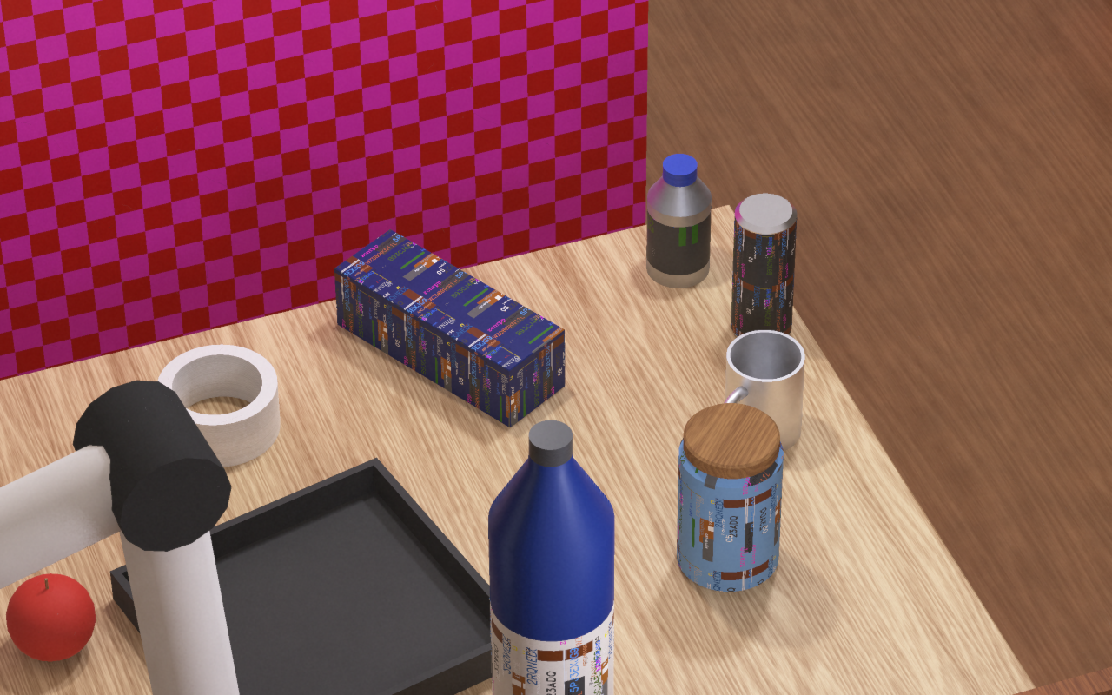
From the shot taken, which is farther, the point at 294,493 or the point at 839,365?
the point at 839,365

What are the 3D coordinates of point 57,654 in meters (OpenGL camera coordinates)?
(-0.393, -0.242, -3.084)

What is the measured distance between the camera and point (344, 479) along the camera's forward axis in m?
3.23

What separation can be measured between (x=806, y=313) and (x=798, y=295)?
3.1 cm

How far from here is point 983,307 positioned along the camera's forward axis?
14.390ft

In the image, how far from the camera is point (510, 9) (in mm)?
3607

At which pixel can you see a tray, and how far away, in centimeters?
(346, 594), 316.2 centimeters

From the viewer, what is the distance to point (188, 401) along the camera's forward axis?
131.21 inches

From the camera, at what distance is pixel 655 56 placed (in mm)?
4738

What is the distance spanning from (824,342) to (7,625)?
57.73 inches

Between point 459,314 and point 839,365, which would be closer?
point 459,314

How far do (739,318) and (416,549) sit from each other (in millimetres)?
376

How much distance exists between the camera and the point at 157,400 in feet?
8.43

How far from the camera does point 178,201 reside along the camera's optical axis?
3612 mm

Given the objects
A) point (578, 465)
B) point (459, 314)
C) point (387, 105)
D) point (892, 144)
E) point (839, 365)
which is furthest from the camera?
point (892, 144)

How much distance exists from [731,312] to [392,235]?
303 mm

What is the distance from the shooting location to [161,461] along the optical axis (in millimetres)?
2522

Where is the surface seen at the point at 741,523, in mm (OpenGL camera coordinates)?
(147, -140, -3109)
